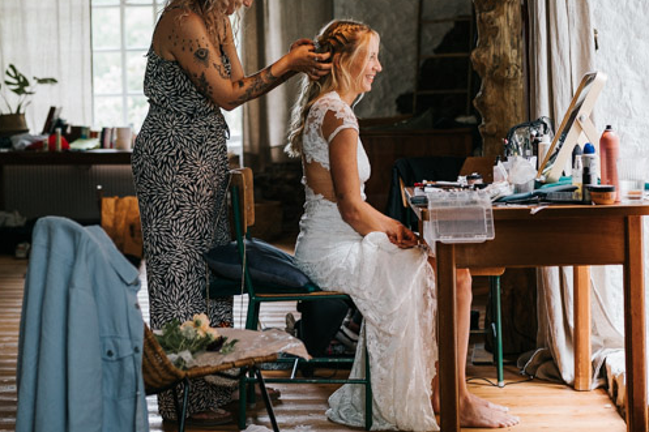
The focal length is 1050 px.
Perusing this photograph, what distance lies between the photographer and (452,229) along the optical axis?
3.23 m

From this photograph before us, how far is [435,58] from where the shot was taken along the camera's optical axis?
8939mm

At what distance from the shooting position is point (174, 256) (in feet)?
12.3

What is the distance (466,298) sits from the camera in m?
3.60

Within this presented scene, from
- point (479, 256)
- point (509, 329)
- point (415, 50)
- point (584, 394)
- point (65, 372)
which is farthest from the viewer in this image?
point (415, 50)

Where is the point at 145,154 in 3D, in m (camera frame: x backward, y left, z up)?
(-3.76, 0.64, 0.22)

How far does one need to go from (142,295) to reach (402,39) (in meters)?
3.75

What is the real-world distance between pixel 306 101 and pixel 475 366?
1.43 m

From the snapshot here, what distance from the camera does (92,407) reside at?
8.23 ft

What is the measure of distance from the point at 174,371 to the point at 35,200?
735cm

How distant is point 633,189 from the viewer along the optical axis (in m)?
3.50

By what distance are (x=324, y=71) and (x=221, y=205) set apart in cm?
62

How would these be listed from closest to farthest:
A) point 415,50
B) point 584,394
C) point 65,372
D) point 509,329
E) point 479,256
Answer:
point 65,372, point 479,256, point 584,394, point 509,329, point 415,50

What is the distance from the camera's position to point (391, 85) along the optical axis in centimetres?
915

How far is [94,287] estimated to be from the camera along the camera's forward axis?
2499 millimetres

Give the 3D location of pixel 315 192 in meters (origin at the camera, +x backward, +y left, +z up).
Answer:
(-3.82, 0.03, 0.09)

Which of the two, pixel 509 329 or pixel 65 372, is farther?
pixel 509 329

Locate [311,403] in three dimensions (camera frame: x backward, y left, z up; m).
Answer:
(-4.03, 0.05, -0.71)

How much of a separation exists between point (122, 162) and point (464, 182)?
5276 millimetres

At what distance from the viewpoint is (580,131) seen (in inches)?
139

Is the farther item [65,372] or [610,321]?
[610,321]

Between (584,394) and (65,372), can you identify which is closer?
(65,372)

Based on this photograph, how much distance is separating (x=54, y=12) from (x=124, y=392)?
24.2 ft
